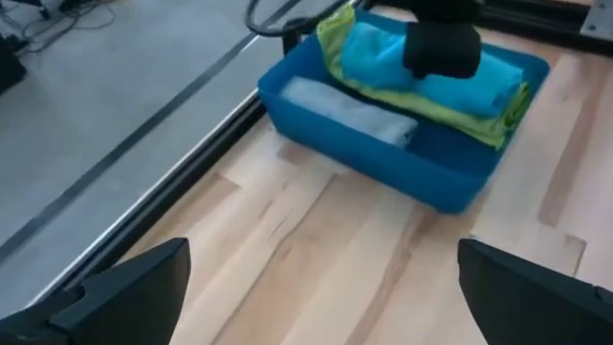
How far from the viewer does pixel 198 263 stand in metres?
0.35

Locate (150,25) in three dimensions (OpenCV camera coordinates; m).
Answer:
(-0.955, -0.901, 2.296)

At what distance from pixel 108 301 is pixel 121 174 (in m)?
1.68

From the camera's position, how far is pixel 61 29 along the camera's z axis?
238.4cm

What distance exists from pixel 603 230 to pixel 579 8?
0.33 m

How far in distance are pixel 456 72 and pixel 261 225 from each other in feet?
0.73

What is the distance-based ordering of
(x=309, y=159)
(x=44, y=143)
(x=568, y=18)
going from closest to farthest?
(x=309, y=159) → (x=568, y=18) → (x=44, y=143)

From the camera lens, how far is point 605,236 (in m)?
0.33

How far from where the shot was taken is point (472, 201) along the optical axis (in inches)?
14.45

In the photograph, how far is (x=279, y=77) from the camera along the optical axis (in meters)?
0.43

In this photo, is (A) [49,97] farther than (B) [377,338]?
Yes

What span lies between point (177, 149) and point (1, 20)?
1.91 m

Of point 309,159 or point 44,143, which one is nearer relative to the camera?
point 309,159

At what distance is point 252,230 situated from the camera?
370 mm

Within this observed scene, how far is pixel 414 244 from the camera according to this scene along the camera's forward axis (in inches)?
13.58

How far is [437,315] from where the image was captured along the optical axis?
0.30 metres

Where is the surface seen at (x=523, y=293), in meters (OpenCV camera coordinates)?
(0.046, 0.026, 0.081)

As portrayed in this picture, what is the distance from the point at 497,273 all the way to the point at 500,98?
0.32m

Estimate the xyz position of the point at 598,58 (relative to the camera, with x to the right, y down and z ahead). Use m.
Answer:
(0.350, -0.136, 0.472)

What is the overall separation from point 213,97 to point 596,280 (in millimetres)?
1707

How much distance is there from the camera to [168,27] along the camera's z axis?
7.427 ft

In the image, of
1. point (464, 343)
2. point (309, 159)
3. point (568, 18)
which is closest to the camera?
point (464, 343)

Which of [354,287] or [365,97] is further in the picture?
[365,97]
